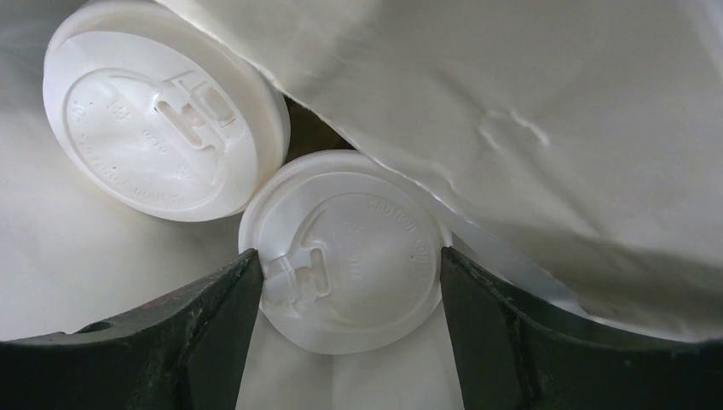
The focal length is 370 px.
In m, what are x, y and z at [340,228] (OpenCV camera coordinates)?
(-0.008, 0.008, 0.148)

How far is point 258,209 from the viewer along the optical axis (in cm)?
14.4

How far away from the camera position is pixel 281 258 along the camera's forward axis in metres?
0.146

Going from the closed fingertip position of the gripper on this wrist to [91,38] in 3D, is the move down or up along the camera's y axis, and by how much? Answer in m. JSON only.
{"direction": "up", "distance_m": 0.073}

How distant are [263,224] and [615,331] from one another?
0.380 feet

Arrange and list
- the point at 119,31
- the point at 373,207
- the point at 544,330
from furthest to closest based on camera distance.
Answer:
the point at 373,207 > the point at 119,31 > the point at 544,330

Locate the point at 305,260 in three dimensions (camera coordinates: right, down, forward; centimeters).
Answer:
(-2.3, 2.1, 14.8)

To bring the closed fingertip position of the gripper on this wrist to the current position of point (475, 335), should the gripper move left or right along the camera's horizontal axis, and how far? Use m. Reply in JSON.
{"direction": "right", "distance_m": 0.037}

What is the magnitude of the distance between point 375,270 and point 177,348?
0.276 ft

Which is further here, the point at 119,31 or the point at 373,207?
the point at 373,207

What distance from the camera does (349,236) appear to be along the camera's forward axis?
0.148 m

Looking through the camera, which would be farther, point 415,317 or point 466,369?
point 415,317

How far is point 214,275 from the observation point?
11.2cm

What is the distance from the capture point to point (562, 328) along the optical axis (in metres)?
0.075

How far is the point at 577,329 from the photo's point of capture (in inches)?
2.94

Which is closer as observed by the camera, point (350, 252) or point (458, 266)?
point (458, 266)

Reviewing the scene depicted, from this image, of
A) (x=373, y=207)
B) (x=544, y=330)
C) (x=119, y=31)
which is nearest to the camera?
(x=544, y=330)

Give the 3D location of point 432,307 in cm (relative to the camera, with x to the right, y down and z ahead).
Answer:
(2.9, 4.1, 15.0)

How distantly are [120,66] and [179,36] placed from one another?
26 millimetres

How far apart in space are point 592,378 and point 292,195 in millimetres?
111

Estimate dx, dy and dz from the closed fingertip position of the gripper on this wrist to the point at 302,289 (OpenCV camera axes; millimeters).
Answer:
(-20, 12, -1)

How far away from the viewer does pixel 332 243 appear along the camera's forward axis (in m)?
0.149

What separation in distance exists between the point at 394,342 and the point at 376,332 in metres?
0.014

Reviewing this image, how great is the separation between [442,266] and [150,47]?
0.125 metres

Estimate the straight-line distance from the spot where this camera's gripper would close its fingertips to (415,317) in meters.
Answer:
0.036

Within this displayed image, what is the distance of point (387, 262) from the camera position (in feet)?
0.487

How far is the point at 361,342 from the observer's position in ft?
0.504
